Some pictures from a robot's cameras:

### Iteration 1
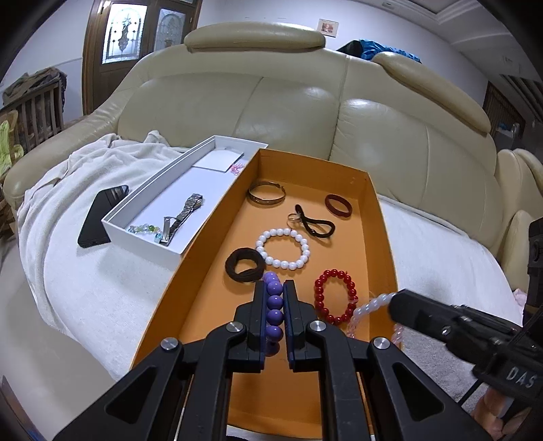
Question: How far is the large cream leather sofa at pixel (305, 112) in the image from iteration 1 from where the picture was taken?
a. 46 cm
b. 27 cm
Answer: a

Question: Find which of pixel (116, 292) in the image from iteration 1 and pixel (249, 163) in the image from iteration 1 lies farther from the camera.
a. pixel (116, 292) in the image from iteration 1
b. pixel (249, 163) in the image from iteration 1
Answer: b


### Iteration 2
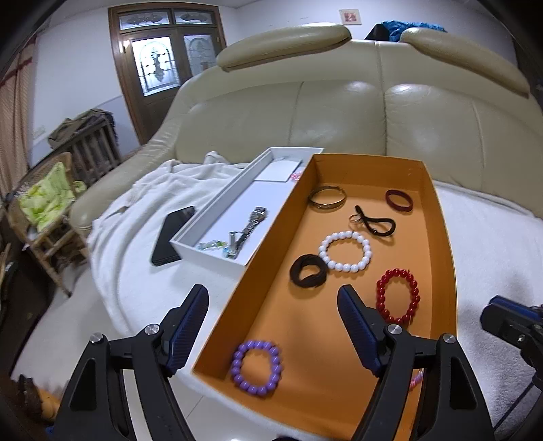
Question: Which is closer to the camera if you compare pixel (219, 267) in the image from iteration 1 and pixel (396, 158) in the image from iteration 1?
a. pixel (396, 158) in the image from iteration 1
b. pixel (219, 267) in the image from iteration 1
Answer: b


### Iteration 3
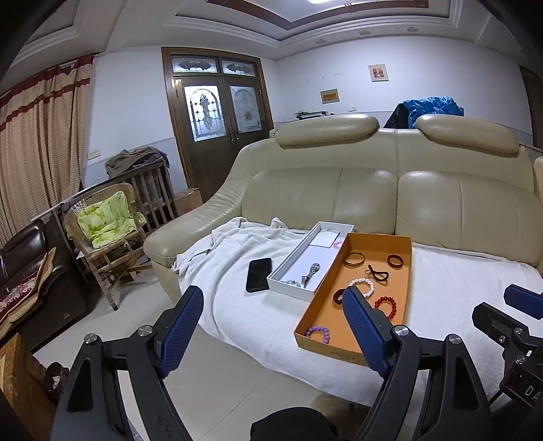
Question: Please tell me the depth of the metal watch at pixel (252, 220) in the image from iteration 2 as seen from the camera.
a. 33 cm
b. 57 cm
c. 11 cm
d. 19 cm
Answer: a

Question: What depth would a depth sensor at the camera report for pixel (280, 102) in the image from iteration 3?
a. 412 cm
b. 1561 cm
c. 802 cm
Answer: a

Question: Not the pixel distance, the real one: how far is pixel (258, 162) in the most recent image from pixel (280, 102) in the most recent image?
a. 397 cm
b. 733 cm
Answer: a

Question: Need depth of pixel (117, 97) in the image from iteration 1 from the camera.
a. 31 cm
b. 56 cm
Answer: b

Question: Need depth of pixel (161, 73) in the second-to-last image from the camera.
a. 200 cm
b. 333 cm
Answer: a

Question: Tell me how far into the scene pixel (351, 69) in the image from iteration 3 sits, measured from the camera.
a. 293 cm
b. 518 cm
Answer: a

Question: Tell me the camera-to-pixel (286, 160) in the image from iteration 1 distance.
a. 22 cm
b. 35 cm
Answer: b

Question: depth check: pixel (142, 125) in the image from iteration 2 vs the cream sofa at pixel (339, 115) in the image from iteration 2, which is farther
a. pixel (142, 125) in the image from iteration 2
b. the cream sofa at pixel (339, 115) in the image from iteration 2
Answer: a

